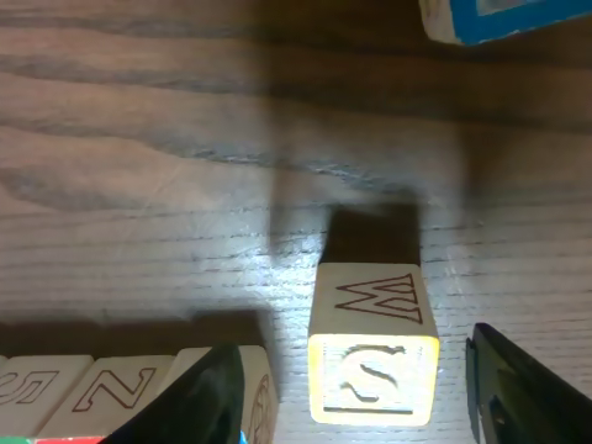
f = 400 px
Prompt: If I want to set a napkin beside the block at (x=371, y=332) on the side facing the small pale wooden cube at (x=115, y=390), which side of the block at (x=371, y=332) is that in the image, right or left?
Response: left

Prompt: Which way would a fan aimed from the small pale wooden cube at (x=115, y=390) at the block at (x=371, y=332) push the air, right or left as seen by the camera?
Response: right

